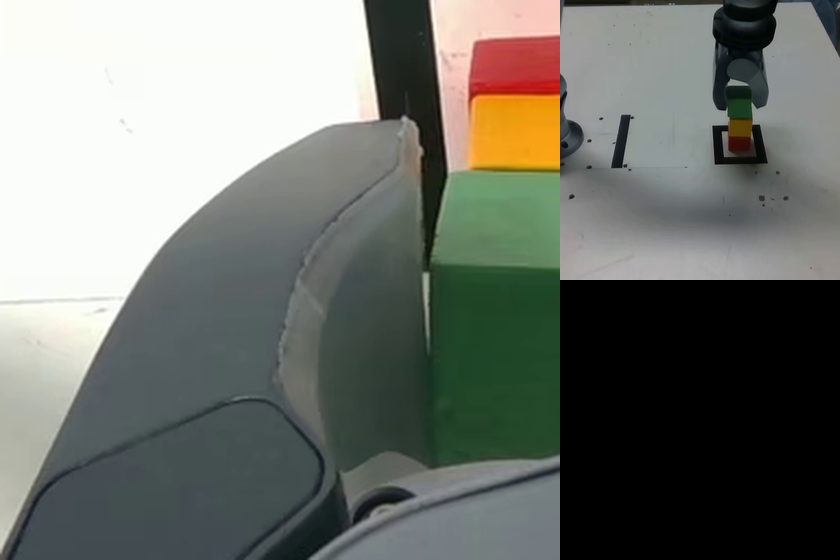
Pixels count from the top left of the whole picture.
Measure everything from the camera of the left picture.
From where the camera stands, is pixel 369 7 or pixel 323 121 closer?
pixel 369 7

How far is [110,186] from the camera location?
0.275 m

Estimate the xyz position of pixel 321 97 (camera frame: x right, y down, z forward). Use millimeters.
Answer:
(12, -53, 243)

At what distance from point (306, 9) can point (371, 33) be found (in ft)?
0.063

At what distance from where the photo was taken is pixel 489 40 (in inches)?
8.77

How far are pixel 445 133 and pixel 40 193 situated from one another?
130 mm

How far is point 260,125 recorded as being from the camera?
252 millimetres

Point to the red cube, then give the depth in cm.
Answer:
(552, 64), 19.8 cm

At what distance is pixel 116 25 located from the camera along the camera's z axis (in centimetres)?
24.6

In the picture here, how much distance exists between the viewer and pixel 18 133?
0.893 ft

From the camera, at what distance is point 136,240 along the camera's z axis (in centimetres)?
28.4

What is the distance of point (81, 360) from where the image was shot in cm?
31.6

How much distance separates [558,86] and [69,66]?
14.4 centimetres

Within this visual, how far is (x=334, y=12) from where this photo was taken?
229 mm

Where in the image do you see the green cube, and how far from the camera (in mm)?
[556,314], 122 mm

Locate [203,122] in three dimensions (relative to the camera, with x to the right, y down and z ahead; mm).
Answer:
(-22, -47, 256)

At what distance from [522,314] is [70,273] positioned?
20.2 cm
